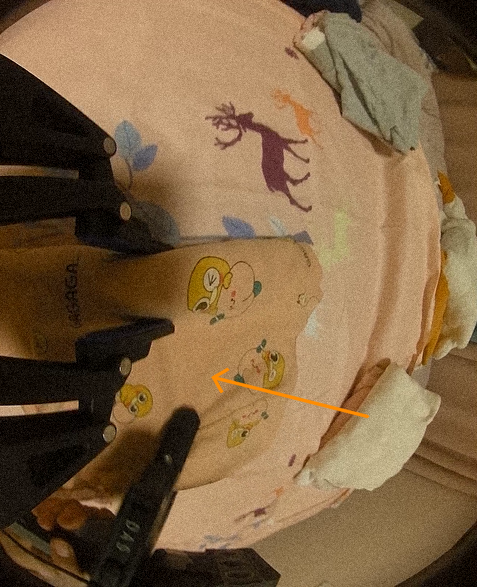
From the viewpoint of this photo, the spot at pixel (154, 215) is 133 millimeters away.
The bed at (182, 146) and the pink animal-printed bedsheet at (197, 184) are 31 millimeters apart.
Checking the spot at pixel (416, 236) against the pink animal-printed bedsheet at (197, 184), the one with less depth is the pink animal-printed bedsheet at (197, 184).
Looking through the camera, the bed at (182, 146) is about 132 millimeters away.
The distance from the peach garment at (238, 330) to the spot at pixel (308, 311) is 64 millimeters.
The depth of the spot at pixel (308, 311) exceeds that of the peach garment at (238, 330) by 26 millimeters.
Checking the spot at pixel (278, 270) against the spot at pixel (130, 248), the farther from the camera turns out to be the spot at pixel (278, 270).
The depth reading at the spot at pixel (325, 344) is 258 millimeters.
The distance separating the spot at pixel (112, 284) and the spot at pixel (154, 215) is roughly 58 millimeters.
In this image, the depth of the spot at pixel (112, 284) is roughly 97 millimeters.
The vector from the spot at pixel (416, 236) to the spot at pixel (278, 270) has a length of 327 millimeters.
